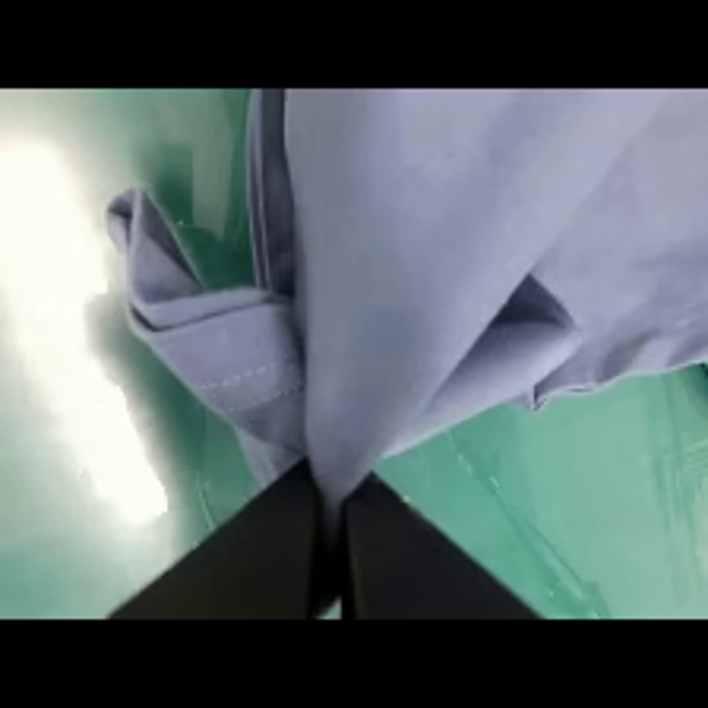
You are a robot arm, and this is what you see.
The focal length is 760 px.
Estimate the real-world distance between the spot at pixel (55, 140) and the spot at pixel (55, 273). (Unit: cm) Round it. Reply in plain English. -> The distance is about 4 cm.
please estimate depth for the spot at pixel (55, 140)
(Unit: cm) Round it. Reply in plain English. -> Approximately 26 cm.
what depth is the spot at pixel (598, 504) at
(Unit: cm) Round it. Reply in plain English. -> Its depth is about 34 cm.
